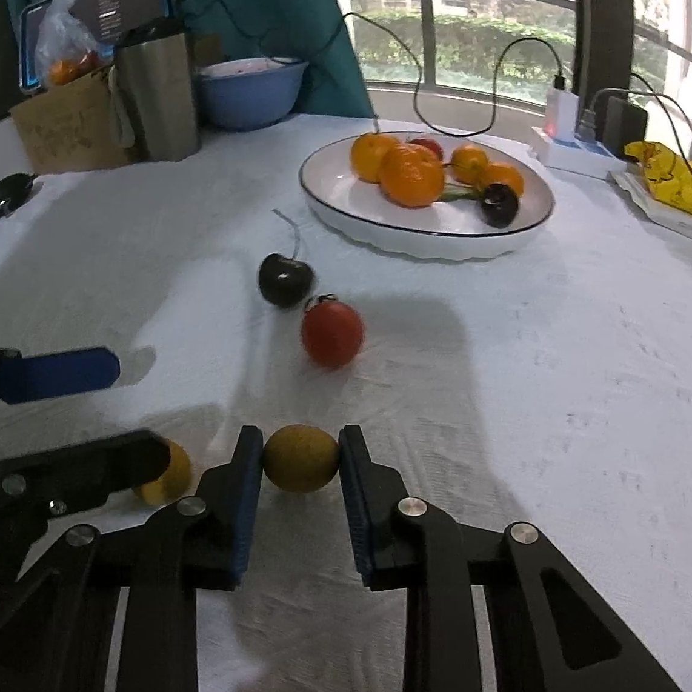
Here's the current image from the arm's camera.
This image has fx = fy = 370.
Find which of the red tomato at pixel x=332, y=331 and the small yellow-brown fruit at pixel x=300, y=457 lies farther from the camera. Of the red tomato at pixel x=332, y=331 and the small yellow-brown fruit at pixel x=300, y=457, the one with the larger depth is the red tomato.
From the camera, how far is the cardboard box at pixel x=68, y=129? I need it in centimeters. From the viewpoint of this photo, the cardboard box at pixel x=68, y=129 is 36.2 cm away.
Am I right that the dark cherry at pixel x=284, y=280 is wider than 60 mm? nope
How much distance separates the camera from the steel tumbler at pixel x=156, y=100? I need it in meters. From the viewpoint of this photo, the steel tumbler at pixel x=156, y=100 is 0.308 m away.
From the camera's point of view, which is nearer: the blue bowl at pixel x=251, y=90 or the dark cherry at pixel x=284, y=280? Looking at the blue bowl at pixel x=251, y=90 and the dark cherry at pixel x=284, y=280, what sits nearer the lens is the dark cherry.
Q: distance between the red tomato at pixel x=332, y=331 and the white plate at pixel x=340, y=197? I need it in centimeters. The real-world distance between the red tomato at pixel x=332, y=331 and the white plate at pixel x=340, y=197 is approximately 14.2 cm.
